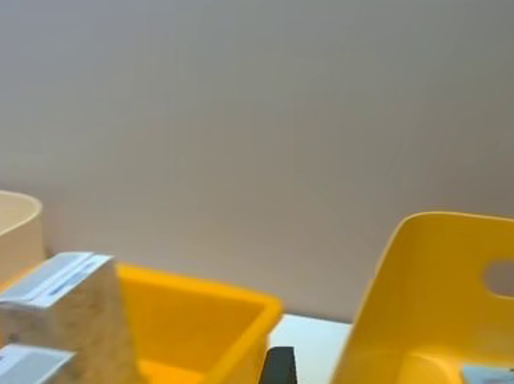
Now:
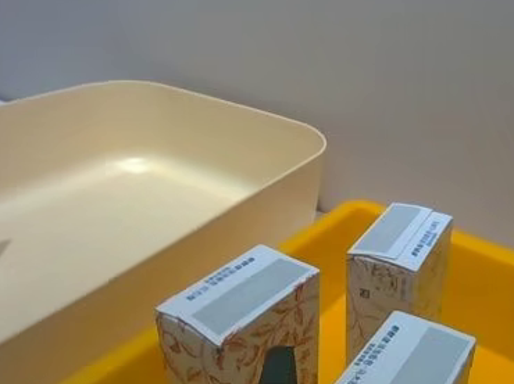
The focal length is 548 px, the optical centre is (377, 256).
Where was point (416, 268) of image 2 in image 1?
[48, 305]
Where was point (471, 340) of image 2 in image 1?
[68, 355]
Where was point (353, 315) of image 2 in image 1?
hidden
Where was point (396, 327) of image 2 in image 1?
[0, 358]
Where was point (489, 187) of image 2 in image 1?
[204, 228]
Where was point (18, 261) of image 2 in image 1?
out of view
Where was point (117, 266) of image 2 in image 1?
out of view
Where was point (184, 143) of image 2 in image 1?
out of view
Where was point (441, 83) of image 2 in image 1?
[137, 141]
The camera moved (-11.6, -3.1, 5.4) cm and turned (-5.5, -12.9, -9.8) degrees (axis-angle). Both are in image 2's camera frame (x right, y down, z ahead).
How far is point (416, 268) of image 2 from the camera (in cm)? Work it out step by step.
In image 1: (48, 305)
Lens distortion: small
With the camera's turn undone = (48, 305) rotated by (5.5, 12.9, 9.8) degrees = (199, 209)
Parallax in x = 199 - 416 = -217 px
Pixels from centre = 199 - 377 = -178 px
Depth = (focal length * move right - pixels from centre * move ahead) / parallax = (548 * (-11.6) - (-178) * 5.4) / (-217) = (-6356.8 - (-961.2)) / (-217) = -5395.6 / (-217) = 24.9 cm
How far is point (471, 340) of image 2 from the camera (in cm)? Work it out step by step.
In image 1: (68, 355)
Lens distortion: small
With the camera's turn undone = (68, 355) rotated by (5.5, 12.9, 9.8) degrees = (209, 256)
Parallax in x = 209 - 471 = -262 px
Pixels from centre = 209 - 377 = -168 px
Depth = (focal length * move right - pixels from centre * move ahead) / parallax = (548 * (-11.6) - (-168) * 5.4) / (-262) = (-6356.8 - (-907.2)) / (-262) = -5449.6 / (-262) = 20.8 cm
